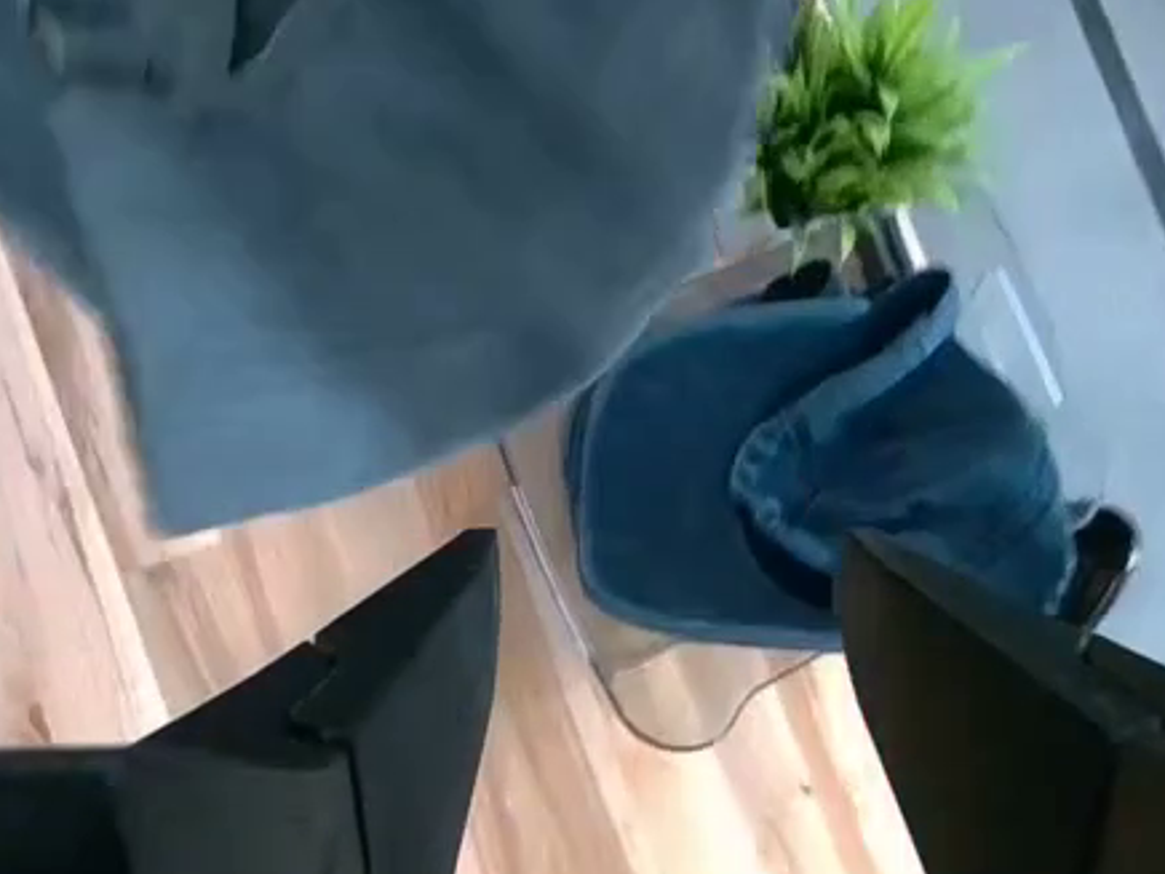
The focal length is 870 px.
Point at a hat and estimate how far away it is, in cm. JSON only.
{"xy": [802, 423], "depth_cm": 38.2}
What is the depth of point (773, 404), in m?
0.39
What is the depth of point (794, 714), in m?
0.45
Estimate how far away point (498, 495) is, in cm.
42.2
